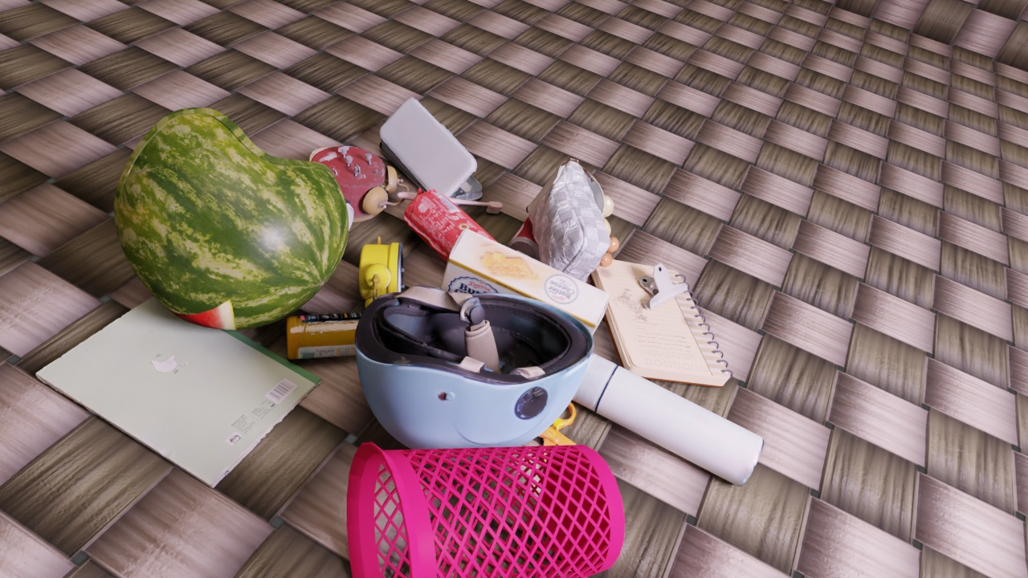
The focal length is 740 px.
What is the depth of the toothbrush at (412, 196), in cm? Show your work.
Opposite edges: (395, 196), (502, 208)
True size parallel to the image plane ~ 17.0 cm
Size in the image = sqrt((502 - 395)**2 + (208 - 196)**2) = 108 px
Depth = focal length * true size / size in the image = 740 * 17.0 / 108 = 116.5 cm
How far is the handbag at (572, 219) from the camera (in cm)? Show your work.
Opposite edges: (545, 184), (615, 249)
True size parallel to the image plane ~ 13.7 cm
Size in the image = sqrt((615 - 545)**2 + (249 - 184)**2) = 96 px
Depth = focal length * true size / size in the image = 740 * 13.7 / 96 = 105.6 cm
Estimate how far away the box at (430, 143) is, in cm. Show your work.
Opposite edges: (390, 115), (476, 199)
True size parallel to the image plane ~ 19.9 cm
Size in the image = sqrt((476 - 390)**2 + (199 - 115)**2) = 120 px
Depth = focal length * true size / size in the image = 740 * 19.9 / 120 = 122.7 cm
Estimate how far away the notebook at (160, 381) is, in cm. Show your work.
Opposite edges: (37, 372), (318, 383)
True size parallel to the image plane ~ 32.4 cm
Size in the image = sqrt((318 - 37)**2 + (383 - 372)**2) = 281 px
Depth = focal length * true size / size in the image = 740 * 32.4 / 281 = 85.3 cm
